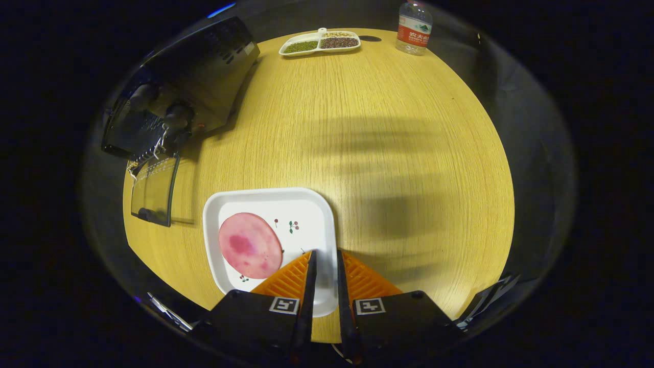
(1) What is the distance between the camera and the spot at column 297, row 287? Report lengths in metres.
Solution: about 0.083 metres
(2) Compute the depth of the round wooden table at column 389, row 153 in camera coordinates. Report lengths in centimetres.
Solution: about 14.6 centimetres
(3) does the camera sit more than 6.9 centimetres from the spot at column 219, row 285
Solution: yes
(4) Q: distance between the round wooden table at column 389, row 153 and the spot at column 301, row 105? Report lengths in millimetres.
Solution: about 126 millimetres
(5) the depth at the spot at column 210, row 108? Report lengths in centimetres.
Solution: about 14.1 centimetres
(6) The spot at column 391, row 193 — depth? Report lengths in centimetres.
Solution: about 13.8 centimetres
